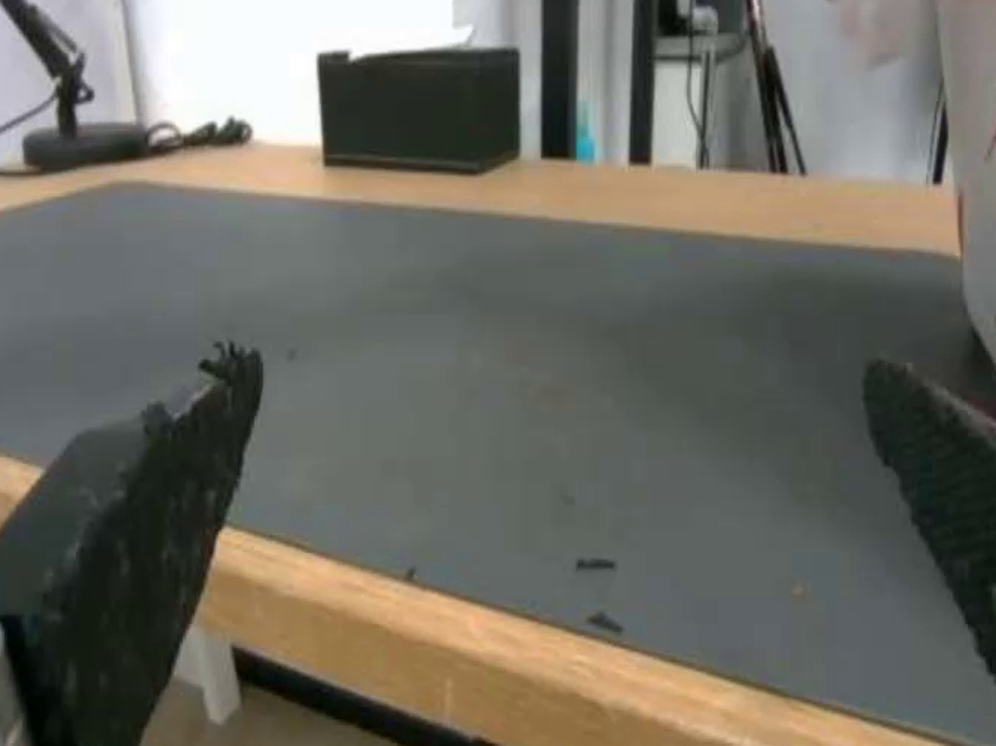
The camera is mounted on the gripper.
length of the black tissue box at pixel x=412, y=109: 22.6 cm
